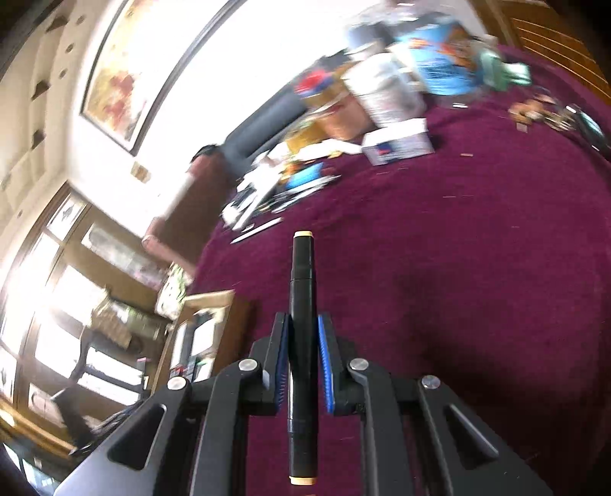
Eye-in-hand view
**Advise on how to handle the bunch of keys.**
Pick it up by the ring

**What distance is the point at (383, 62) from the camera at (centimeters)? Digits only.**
22.8

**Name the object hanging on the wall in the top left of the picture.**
A framed picture

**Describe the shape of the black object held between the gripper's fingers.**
It is long, thin and straight, like a slim rod.

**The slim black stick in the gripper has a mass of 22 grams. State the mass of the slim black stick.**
22 grams

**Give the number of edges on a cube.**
12 edges

